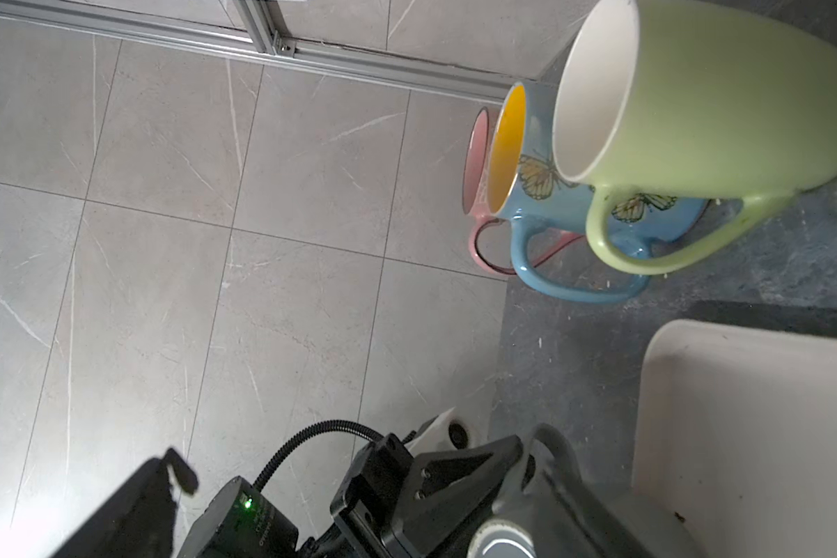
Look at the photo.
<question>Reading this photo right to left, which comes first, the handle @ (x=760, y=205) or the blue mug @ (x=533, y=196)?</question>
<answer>the handle</answer>
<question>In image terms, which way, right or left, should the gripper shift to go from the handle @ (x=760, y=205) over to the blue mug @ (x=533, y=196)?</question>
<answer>left</answer>
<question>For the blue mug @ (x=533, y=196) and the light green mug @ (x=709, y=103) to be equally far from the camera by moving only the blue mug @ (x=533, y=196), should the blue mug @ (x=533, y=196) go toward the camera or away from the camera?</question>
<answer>toward the camera</answer>
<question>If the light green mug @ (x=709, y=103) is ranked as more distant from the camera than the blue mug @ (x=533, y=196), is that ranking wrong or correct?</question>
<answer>wrong</answer>
